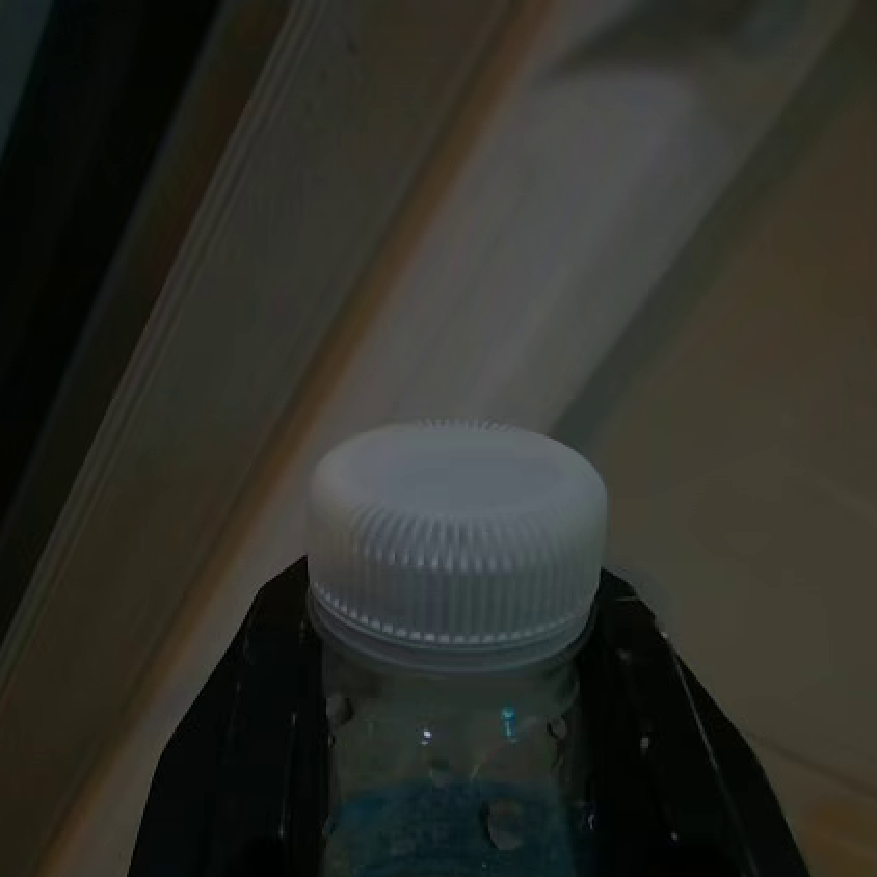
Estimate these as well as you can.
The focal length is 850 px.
47 mm of clearance, enough for the white cap?
Answer:
yes
How far off is the white cap from whoever took this picture (millimeters)?
Answer:
69 mm
